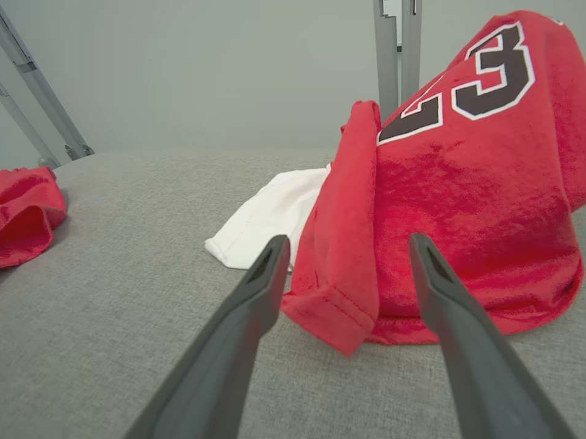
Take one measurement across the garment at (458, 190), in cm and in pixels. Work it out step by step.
True span ≈ 14.7 cm
Opposite edges: (341, 139), (577, 243)
Span in pixels = √((577 − 341)² + (243 − 139)²) = 258 px
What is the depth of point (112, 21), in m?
0.668
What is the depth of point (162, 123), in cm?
82.4
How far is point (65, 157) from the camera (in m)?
0.924
